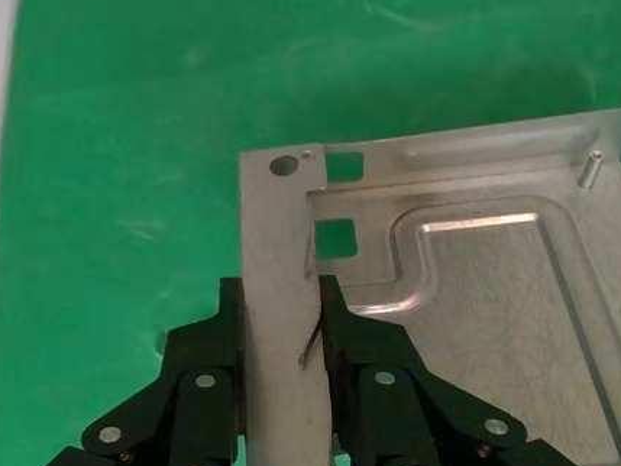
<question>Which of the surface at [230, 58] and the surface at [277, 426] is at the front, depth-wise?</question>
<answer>surface at [277, 426]</answer>
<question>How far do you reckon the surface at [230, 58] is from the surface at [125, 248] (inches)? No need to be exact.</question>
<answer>3</answer>
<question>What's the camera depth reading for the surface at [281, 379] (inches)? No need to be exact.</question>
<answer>6</answer>
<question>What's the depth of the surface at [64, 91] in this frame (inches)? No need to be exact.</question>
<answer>10</answer>
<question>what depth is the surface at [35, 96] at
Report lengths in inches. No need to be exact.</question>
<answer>10</answer>
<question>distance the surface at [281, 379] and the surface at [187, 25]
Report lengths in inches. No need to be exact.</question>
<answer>7</answer>
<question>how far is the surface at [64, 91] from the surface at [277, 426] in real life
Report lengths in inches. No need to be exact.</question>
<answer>7</answer>
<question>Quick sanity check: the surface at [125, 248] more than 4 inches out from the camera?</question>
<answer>Yes.</answer>
